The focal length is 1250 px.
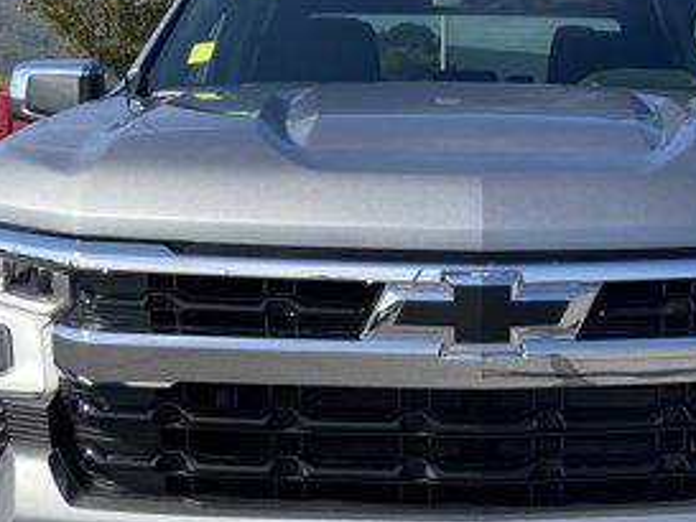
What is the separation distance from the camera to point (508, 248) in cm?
195

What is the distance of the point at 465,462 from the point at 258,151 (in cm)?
64

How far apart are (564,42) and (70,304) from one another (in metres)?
1.83

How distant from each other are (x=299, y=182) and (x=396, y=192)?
0.16 meters

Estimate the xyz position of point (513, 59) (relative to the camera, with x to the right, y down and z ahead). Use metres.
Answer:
(0.45, -0.54, 3.41)

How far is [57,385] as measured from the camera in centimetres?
212

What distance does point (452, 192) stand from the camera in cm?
201

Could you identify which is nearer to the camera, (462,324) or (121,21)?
(462,324)

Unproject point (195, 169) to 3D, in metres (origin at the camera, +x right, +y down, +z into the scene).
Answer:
(-0.25, -0.15, 2.13)

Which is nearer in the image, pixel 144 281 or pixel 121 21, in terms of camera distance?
pixel 144 281

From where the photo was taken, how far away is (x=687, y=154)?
214 centimetres

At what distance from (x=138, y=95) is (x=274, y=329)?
1319mm

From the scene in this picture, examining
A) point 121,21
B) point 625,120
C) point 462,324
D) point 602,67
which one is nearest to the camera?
point 462,324

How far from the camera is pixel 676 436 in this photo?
1.99m

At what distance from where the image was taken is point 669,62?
3392 millimetres

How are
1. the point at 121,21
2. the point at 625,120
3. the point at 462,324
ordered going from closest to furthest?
the point at 462,324 < the point at 625,120 < the point at 121,21

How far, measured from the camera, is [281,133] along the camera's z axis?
7.65 ft

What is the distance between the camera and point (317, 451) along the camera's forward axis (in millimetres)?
2042

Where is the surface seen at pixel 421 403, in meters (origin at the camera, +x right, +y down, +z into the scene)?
(0.12, 0.23, 2.00)

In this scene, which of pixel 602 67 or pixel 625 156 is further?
pixel 602 67

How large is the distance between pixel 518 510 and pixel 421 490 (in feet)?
0.53

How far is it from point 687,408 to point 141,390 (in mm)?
886

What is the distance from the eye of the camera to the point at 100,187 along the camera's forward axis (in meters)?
2.15
